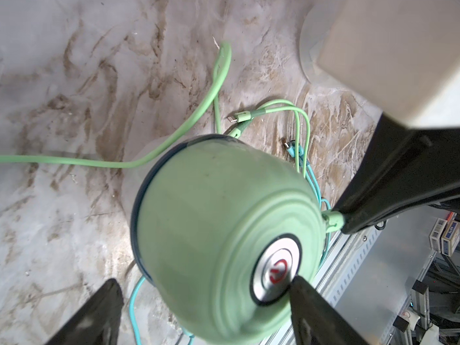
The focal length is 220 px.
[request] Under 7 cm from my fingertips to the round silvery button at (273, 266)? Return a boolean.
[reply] true
